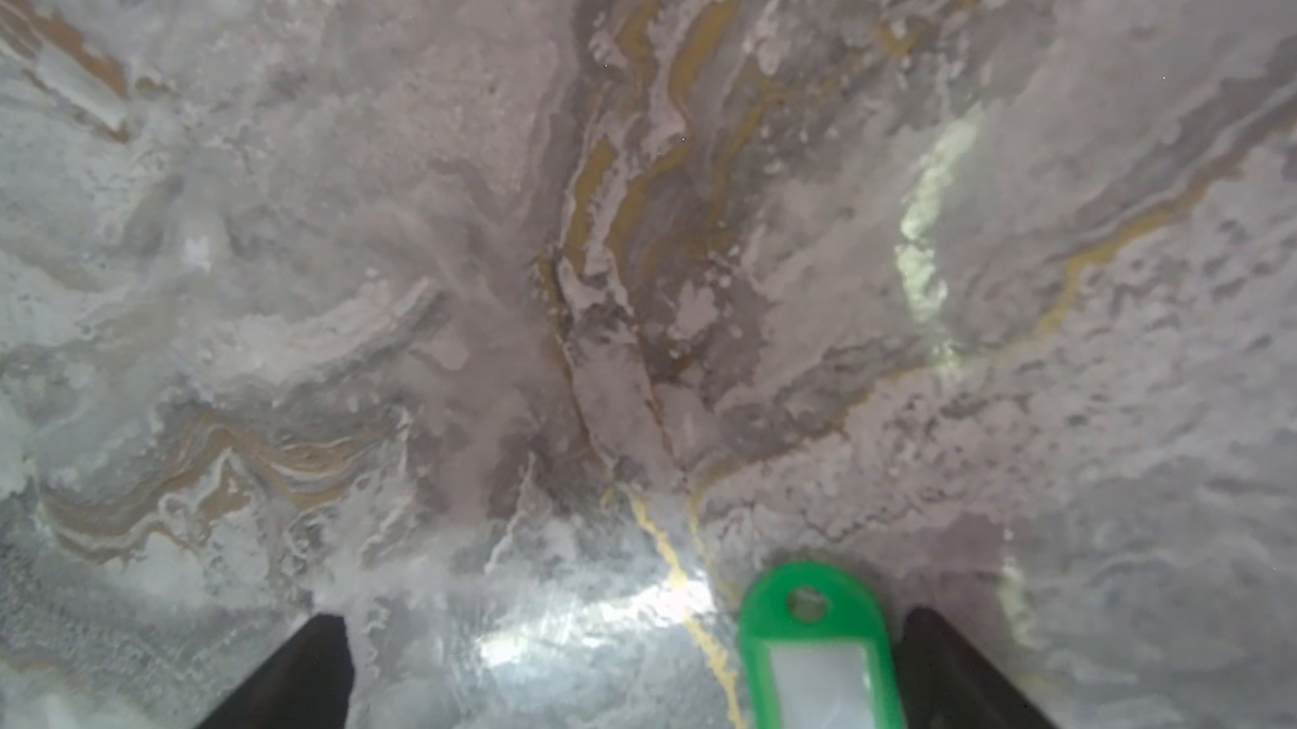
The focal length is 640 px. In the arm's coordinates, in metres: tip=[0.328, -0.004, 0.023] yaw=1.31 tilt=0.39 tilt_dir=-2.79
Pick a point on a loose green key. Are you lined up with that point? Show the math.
Loose green key: pixel (822, 714)
Spot straight below the gripper: (625, 596)
Gap right in the picture ≈ 0.032 m
Gap up in the picture ≈ -0.014 m
Picture right, in the arm's axes = (cos(yaw), sin(yaw)) = (cos(1.31), sin(1.31)) = (0.258, 0.966)
Picture up, in the arm's axes = (-sin(yaw), cos(yaw)) = (-0.966, 0.258)
Move = gap right · picture right + gap up · picture up = 0.032 · (0.258, 0.966) + (-0.014) · (-0.966, 0.258) = (0.022, 0.027) m
New position = tip + move = (0.328, -0.004) + (0.022, 0.027) = (0.350, 0.023) m
Length of the move = √(0.022² + 0.027²) = 0.035 m
Lined up (within 0.02 m)? 0.035 ≥ 0.02, so no
